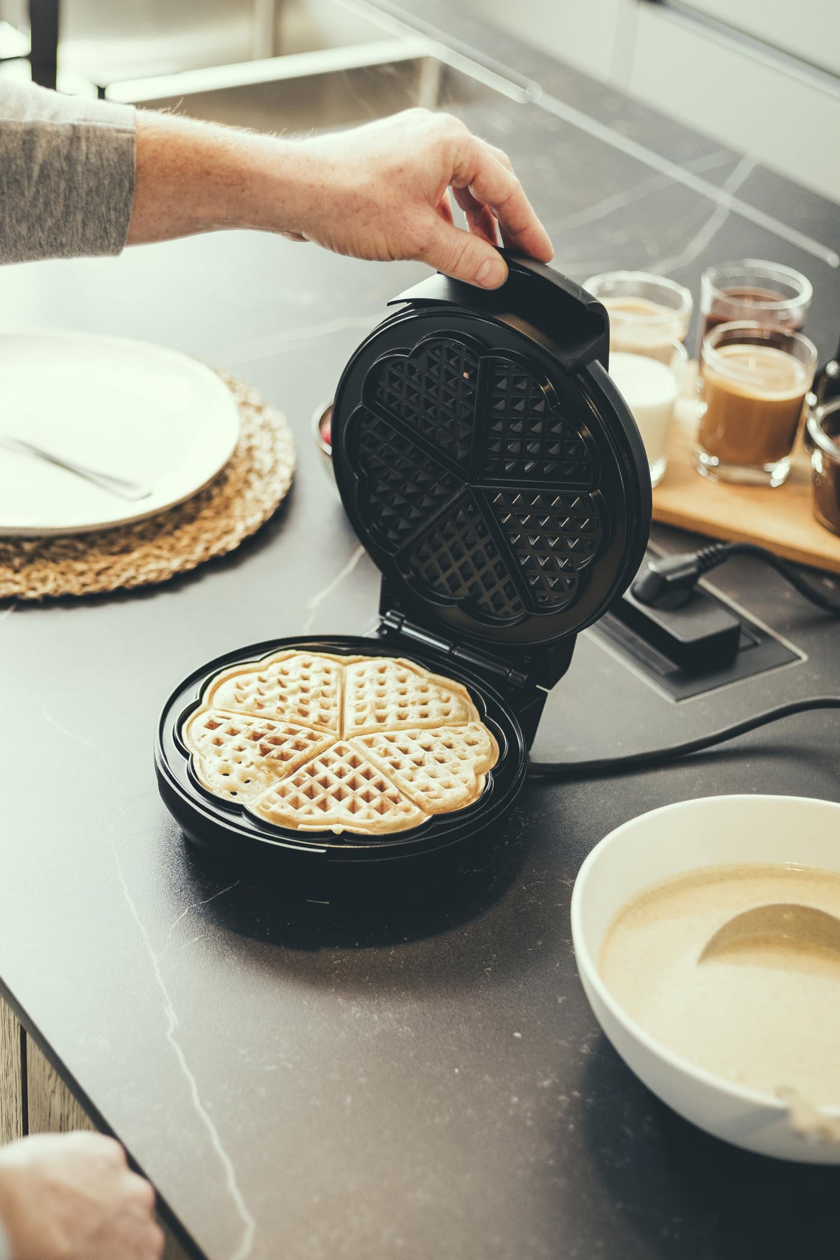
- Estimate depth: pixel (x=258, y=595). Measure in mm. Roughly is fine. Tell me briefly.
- About 1152 millimetres.
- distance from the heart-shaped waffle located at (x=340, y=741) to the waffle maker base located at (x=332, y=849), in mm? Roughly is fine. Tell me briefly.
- Best guess: 97 millimetres.
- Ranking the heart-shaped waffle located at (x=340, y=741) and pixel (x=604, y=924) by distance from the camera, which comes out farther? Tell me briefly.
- The heart-shaped waffle located at (x=340, y=741) is the farther one.
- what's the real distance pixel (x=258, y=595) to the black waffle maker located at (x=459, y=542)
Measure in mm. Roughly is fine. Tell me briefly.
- Roughly 181 millimetres in a straight line.
